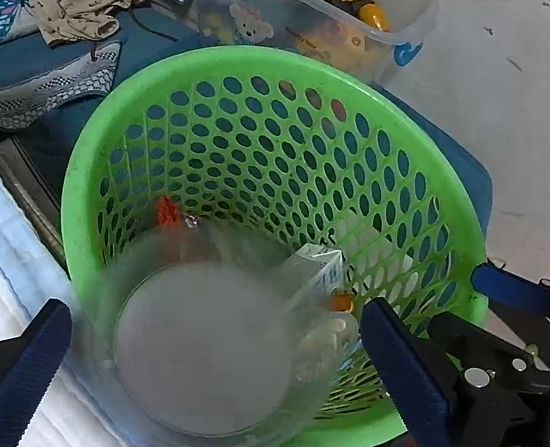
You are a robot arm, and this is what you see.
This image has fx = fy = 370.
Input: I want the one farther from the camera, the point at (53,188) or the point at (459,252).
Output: point at (53,188)
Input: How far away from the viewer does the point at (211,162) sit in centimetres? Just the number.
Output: 33
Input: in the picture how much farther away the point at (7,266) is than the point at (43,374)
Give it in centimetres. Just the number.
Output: 7
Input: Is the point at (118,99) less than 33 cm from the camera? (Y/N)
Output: Y
